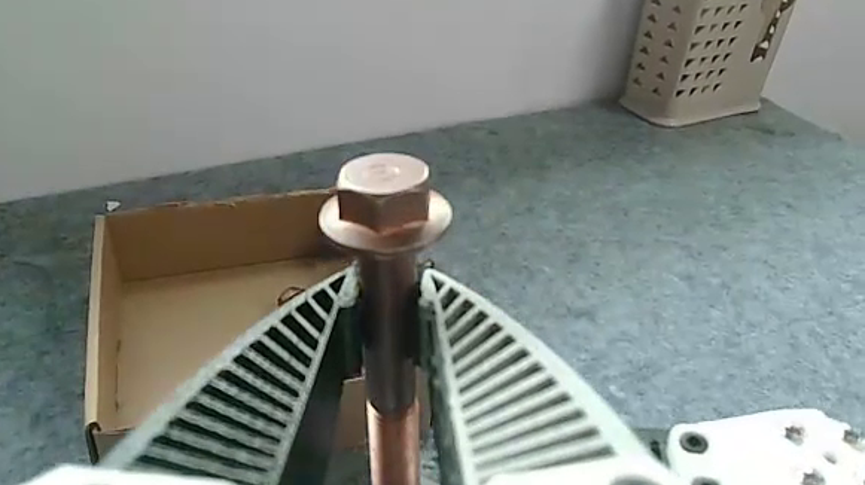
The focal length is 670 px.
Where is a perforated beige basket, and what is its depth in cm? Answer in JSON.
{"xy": [713, 18], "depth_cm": 54.6}
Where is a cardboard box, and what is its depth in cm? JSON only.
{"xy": [185, 274], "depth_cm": 40.5}
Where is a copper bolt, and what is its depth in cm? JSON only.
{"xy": [383, 214], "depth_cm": 11.0}
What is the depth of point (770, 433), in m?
0.14
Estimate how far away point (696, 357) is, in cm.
38.5
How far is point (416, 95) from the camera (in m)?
0.57
